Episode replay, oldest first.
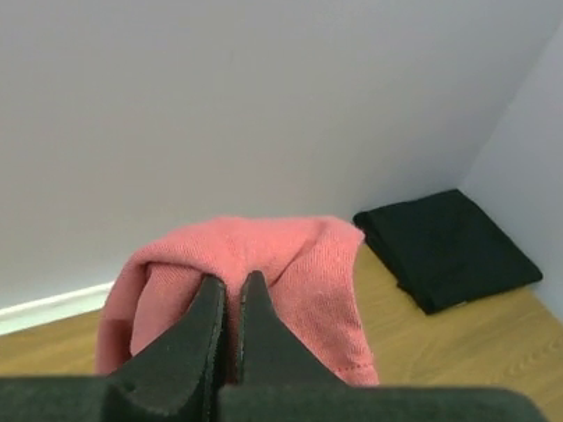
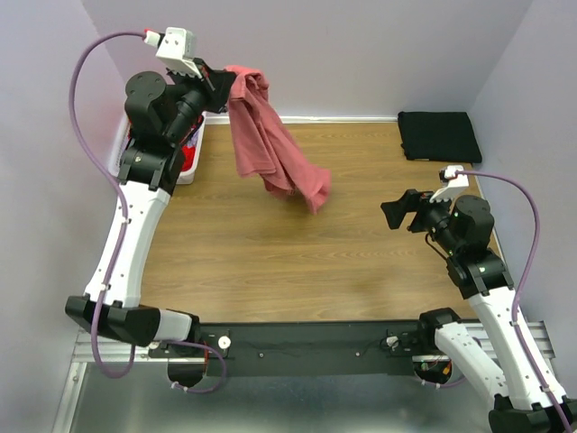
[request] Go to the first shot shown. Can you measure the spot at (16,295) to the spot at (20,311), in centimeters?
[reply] 2 cm
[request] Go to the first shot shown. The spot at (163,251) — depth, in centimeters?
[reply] 15 cm
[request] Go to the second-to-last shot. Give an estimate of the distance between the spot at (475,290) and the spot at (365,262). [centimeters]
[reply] 17 cm
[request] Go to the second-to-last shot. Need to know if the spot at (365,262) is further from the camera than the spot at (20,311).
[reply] yes
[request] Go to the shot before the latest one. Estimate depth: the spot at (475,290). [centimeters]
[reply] 85 cm
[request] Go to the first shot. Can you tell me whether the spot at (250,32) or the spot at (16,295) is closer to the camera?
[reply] the spot at (250,32)
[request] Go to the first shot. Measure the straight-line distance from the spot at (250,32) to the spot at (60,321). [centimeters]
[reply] 42 cm
